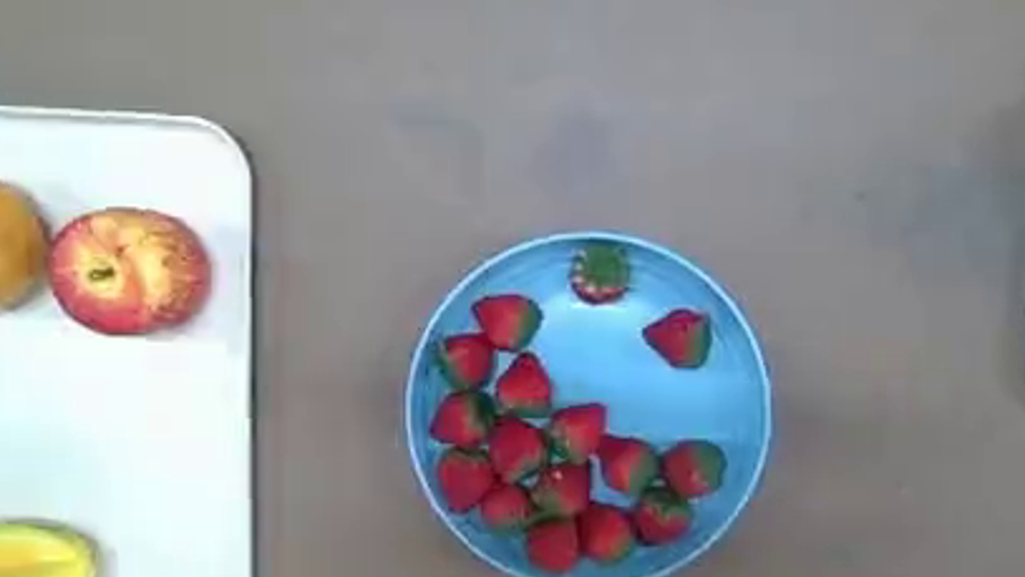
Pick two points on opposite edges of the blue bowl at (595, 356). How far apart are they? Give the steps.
True size ≈ 19.8 cm
Opposite edges: (406, 410), (769, 410)
Size in pixels = 769 - 406 = 363 px
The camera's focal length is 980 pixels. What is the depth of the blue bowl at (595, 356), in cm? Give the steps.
Distance = focal length · true size / size in pixels = 980 · 19.8 / 363 = 53.5 cm
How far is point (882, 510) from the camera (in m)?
0.559
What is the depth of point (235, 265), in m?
0.545
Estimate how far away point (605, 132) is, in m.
0.524
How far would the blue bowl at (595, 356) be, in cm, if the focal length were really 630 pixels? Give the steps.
Distance = focal length · true size / size in pixels = 630 · 19.8 / 363 = 34.4 cm
